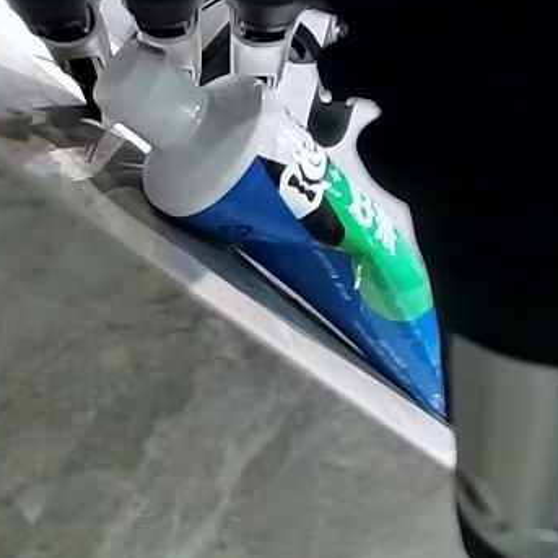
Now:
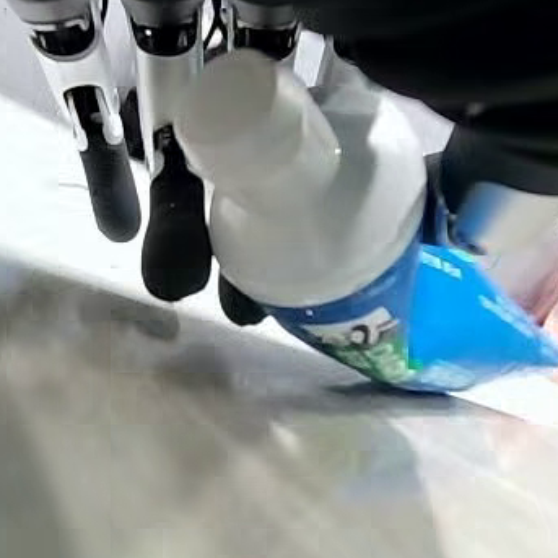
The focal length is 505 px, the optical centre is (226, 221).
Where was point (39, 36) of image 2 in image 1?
on the gripper
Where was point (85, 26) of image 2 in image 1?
on the gripper
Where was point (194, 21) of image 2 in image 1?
on the gripper
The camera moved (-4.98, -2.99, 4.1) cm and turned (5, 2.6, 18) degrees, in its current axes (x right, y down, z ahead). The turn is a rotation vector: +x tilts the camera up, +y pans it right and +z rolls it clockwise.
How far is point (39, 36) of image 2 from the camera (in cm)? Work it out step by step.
Match in image 1: it moves with the camera, so can't triangulate
Depth ≈ 11.2 cm
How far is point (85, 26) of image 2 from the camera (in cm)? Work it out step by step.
Match in image 1: it moves with the camera, so can't triangulate
Depth ≈ 11.2 cm
